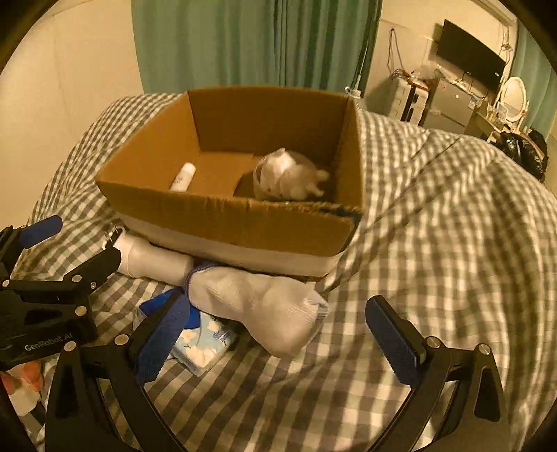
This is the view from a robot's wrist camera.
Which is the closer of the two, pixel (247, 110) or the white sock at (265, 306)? Closer: the white sock at (265, 306)
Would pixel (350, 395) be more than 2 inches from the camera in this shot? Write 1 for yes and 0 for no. 1
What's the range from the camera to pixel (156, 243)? Estimated at 7.5 inches.
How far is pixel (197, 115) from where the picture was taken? That's 10.2 inches.
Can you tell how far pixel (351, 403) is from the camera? Around 3.8 inches.
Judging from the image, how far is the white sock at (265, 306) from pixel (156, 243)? 5.2 inches or so.
